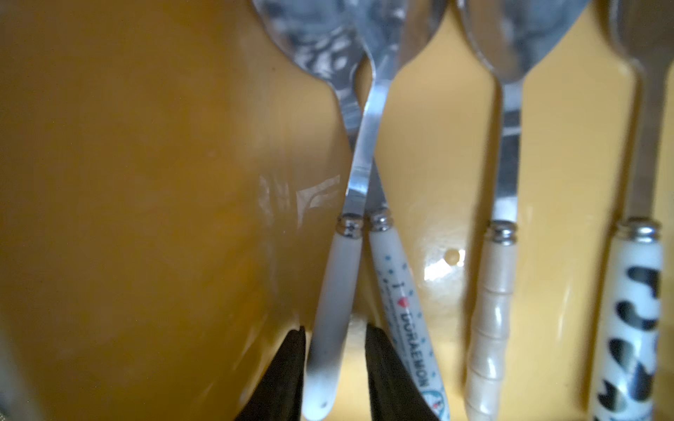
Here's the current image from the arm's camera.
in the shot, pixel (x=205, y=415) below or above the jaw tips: below
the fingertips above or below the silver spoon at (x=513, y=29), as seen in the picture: below
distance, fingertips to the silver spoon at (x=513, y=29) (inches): 4.4
